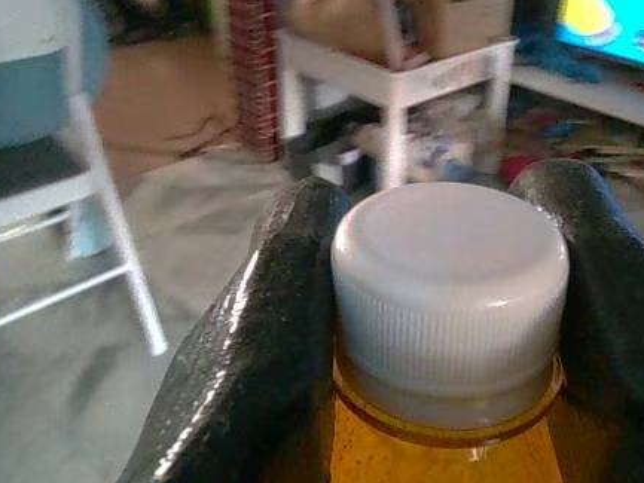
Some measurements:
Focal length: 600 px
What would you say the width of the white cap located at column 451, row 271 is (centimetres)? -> I'd say 2.6 centimeters.
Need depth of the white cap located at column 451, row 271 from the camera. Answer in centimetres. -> Estimated at 6.5 centimeters.
